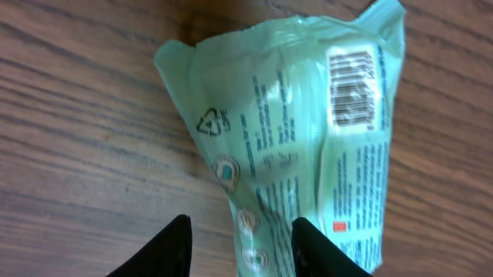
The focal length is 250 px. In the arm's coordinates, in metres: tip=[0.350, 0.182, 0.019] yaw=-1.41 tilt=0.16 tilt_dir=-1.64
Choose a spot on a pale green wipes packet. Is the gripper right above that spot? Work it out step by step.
Pale green wipes packet: pixel (281, 87)
Spot straight below the gripper: (240, 211)
Gap right in the image ≈ 0.016 m
Gap up in the image ≈ 0.050 m
Image right, in the arm's axes = (cos(yaw), sin(yaw)) = (cos(-1.41), sin(-1.41)) = (0.160, -0.987)
Image up, in the arm's axes = (-sin(yaw), cos(yaw)) = (0.987, 0.160)
Move = gap right × image right + gap up × image up = 0.016 × (0.160, -0.987) + 0.050 × (0.987, 0.160) = (0.052, -0.008) m
New position = tip + move = (0.350, 0.182) + (0.052, -0.008) = (0.402, 0.174) m
Length of the move = √(0.052² + (-0.008)²) = 0.053 m
Lined up (within 0.02 m)? 0.053 ≥ 0.02, so no
